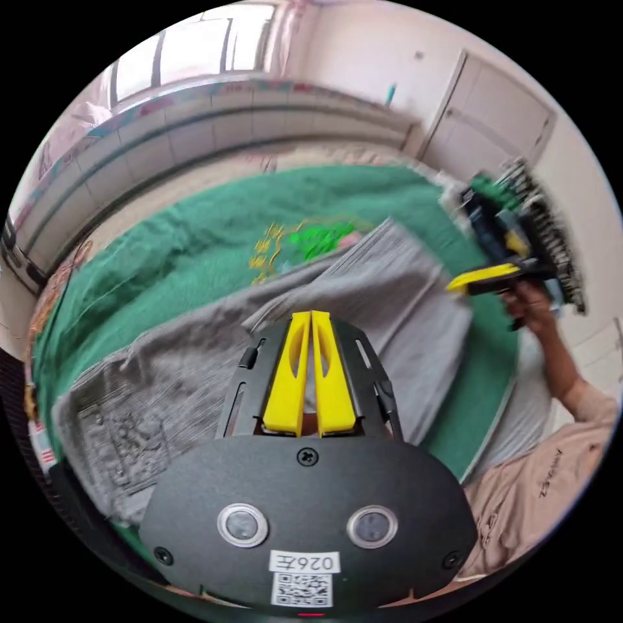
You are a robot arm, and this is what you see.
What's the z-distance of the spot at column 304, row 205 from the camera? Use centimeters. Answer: It's about 44.8 cm away.
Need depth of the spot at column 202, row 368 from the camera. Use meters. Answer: 0.235 m from the camera.
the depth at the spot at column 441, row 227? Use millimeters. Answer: 537 mm.
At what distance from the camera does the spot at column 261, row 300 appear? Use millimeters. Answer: I'd estimate 289 mm.
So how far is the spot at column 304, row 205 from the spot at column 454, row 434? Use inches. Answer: They're about 25.7 in apart.
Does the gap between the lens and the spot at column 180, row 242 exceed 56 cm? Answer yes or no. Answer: No
